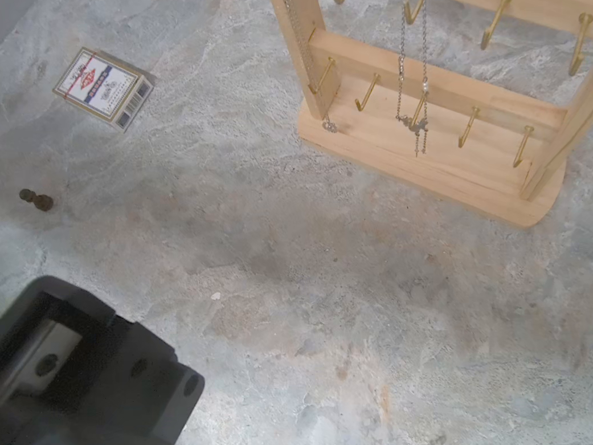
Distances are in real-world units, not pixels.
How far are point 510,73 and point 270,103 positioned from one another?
249 mm

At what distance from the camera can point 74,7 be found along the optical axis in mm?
558

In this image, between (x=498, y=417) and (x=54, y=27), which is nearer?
(x=498, y=417)

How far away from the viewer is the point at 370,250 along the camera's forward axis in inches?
13.91

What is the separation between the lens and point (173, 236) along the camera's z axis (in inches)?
16.43

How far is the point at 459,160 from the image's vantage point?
343mm

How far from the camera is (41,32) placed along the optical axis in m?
0.56

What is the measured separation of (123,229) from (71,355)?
13.02 inches

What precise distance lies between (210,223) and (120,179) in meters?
0.12

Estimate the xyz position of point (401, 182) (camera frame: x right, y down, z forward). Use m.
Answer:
(0.102, -0.035, 0.360)

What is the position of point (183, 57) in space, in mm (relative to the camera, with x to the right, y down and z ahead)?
(-123, -173, 486)

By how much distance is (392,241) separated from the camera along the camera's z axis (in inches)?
13.80

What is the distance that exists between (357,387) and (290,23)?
27.3 centimetres

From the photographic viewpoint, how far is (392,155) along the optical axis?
363mm

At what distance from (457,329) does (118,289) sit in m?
0.33

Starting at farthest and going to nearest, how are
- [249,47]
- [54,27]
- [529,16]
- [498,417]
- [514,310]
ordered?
[54,27] → [249,47] → [514,310] → [498,417] → [529,16]

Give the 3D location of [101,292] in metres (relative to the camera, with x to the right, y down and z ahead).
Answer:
(-0.191, 0.068, 0.421)

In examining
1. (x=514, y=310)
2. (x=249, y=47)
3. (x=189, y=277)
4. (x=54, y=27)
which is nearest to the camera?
(x=514, y=310)

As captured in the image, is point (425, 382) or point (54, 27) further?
point (54, 27)

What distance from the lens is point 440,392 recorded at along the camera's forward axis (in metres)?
0.30

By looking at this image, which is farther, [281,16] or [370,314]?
[370,314]

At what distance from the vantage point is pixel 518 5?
0.19 m
